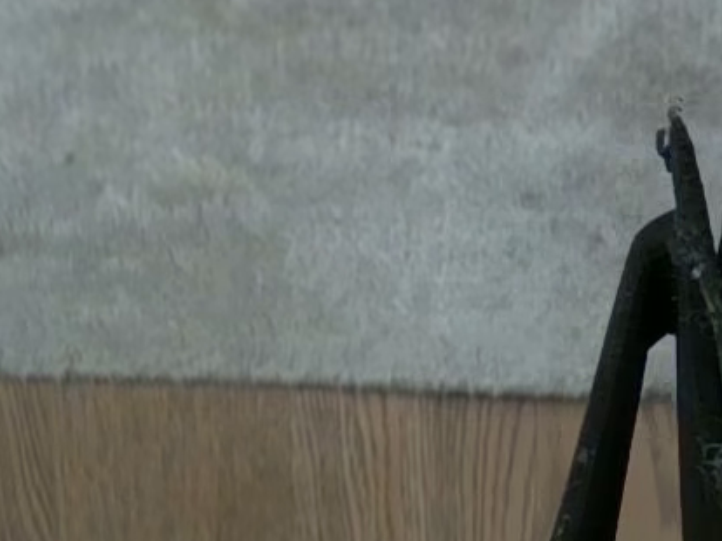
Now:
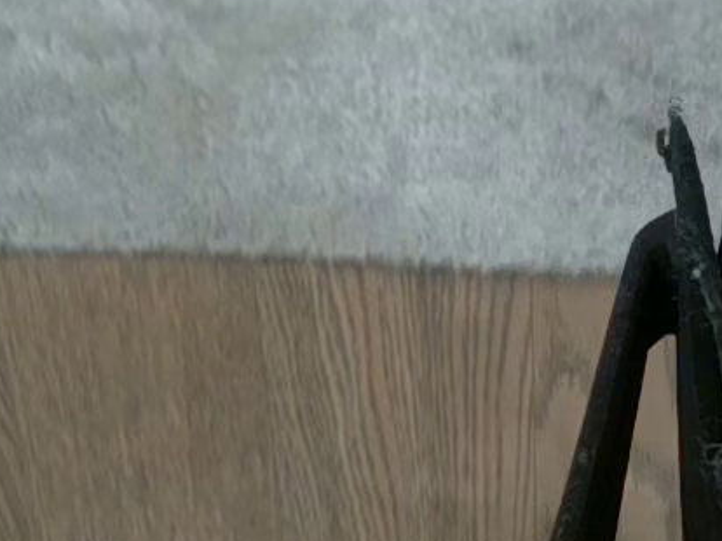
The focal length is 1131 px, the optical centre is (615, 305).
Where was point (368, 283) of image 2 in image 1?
[391, 408]
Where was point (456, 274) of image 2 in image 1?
[469, 398]
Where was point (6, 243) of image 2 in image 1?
[70, 370]
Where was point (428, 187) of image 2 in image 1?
[448, 318]
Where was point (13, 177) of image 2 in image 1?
[85, 310]
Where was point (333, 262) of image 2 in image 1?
[361, 389]
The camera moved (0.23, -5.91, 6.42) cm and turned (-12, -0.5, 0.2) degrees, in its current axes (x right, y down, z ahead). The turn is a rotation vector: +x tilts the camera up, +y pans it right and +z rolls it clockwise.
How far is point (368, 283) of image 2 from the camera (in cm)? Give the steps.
Match in image 1: (391, 408)
Lens distortion: small
Without the rotation = (391, 408) rotated by (12, 0.5, -0.2) degrees = (401, 171)
Shift in y = 171 − 283 = -112 px
Pixels from centre = 171 − 305 = -134 px
Depth = (focal length × move down − pixels from centre × move ahead) / shift = (1131 × (-5.91) − (-134) × 6.42) / (-112) = (-6684.21 − (-860.28)) / (-112) = -5823.93 / (-112) = 52.0 cm
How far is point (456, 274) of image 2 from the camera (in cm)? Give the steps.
Match in image 1: (469, 398)
Lens distortion: small
Without the rotation = (469, 398) rotated by (12, 0.5, -0.2) degrees = (478, 161)
Shift in y = 161 − 274 = -113 px
Pixels from centre = 161 − 305 = -144 px
Depth = (focal length × move down − pixels from centre × move ahead) / shift = (1131 × (-5.91) − (-144) × 6.42) / (-113) = (-6684.21 − (-924.48)) / (-113) = -5759.73 / (-113) = 51.0 cm
